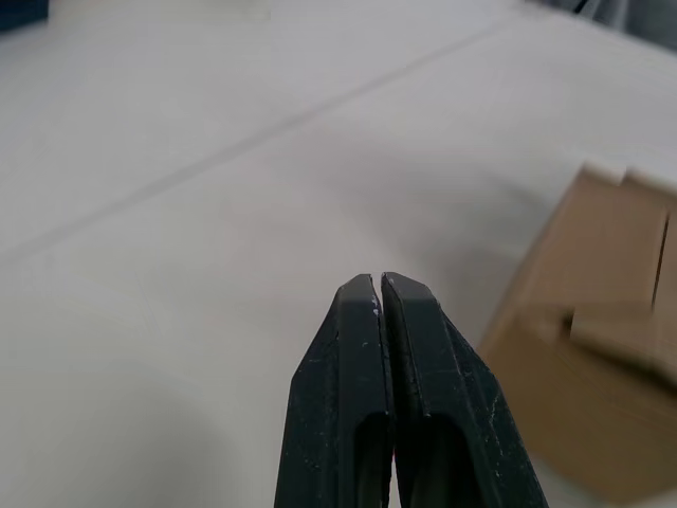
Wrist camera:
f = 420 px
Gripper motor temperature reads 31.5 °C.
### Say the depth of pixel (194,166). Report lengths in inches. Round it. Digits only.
10

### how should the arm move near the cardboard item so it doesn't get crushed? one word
Gently

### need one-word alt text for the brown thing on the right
Box

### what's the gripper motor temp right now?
The gripper motor is at 31.5 °C.

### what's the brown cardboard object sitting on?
A white surface

